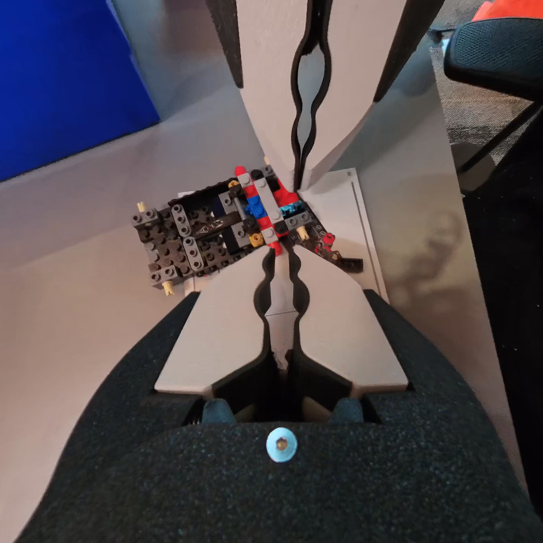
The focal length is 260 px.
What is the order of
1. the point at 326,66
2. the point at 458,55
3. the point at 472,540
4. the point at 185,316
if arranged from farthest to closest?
the point at 458,55
the point at 326,66
the point at 185,316
the point at 472,540

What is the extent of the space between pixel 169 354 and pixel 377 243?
0.145 meters

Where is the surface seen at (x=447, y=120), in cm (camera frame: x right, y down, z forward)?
(69.7, -59.7, 97.2)

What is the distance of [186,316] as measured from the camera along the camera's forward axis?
86 millimetres

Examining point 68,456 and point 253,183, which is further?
point 253,183

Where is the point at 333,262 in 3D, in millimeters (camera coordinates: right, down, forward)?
(41, -6, 164)

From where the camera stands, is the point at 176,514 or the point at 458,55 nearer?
the point at 176,514

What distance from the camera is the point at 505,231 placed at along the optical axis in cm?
20.6

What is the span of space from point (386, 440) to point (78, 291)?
0.640 feet

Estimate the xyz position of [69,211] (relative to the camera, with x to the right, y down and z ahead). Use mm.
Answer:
(-143, -42, 188)

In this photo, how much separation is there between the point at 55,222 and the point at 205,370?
187mm

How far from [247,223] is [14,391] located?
0.172 m

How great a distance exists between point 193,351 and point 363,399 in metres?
0.047

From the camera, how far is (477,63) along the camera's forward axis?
24.8 cm

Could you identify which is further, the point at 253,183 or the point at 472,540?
the point at 253,183

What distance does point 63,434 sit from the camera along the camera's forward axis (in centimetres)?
15.6

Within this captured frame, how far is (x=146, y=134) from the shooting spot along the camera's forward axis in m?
0.199

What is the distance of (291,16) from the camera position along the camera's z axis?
3.64 inches

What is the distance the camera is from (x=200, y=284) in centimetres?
16.9

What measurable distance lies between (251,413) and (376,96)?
0.172m

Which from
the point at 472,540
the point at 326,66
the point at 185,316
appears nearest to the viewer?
the point at 472,540

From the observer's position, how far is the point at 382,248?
169mm

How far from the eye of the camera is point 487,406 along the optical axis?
145mm
